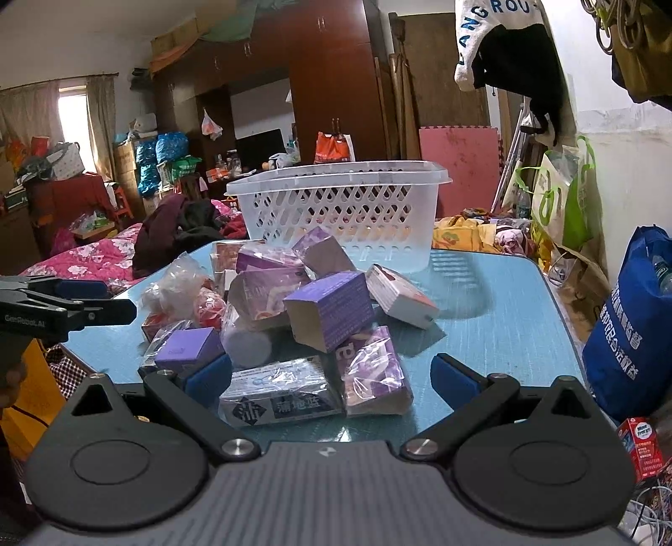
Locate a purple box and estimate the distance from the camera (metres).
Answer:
[331,311], 0.211 metres

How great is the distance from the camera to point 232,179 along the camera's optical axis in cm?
306.3

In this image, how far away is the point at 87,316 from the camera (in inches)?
6.37

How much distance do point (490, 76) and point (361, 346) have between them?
1307 mm

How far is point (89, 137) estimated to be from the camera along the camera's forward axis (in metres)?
2.594

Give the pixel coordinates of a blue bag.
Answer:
(630, 328)

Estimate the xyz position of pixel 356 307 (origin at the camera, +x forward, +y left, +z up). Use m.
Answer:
(0.227, -0.017, -0.020)

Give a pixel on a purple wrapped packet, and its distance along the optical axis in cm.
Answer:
[372,378], 18.8 cm

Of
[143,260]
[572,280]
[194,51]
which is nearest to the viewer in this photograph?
[572,280]

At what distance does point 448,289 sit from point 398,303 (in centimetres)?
11.7

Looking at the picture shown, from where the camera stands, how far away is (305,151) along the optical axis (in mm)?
2647

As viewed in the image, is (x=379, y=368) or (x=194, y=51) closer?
(x=379, y=368)

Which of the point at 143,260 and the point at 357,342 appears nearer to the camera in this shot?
the point at 357,342

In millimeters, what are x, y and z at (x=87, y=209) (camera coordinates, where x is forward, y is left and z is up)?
(2373, 2470, 706)

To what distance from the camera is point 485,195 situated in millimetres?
2584

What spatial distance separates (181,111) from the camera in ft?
9.586

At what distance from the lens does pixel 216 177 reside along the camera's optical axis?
10.126ft

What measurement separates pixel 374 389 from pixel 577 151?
3.865 ft

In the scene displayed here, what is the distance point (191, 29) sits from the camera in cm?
235.8

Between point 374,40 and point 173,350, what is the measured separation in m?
2.844

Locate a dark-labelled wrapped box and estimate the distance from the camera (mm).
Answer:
[279, 397], 181 mm
